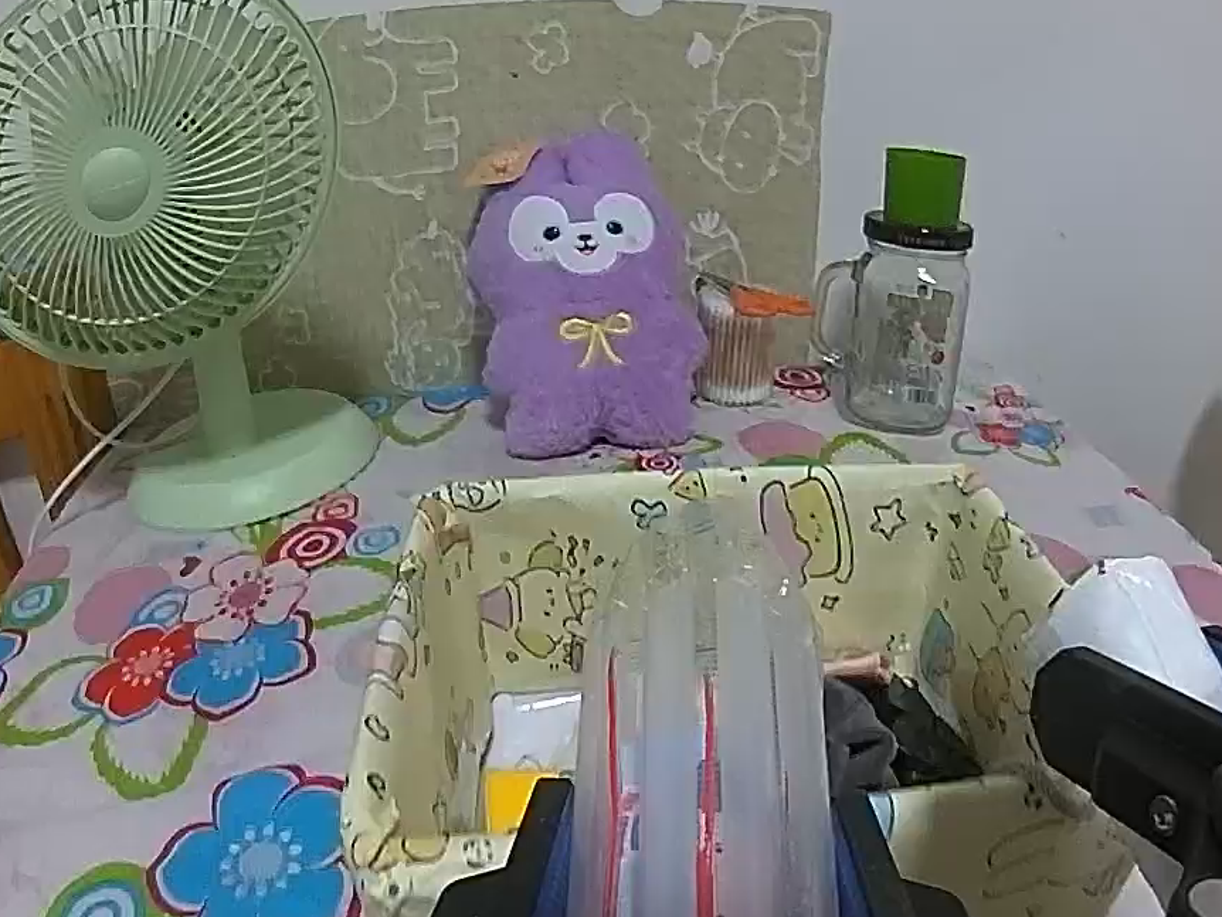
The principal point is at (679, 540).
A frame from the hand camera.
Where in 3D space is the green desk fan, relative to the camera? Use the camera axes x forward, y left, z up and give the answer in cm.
29.9, 25.0, 19.1

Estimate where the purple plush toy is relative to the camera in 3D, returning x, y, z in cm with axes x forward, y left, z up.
50.1, 7.0, 19.9

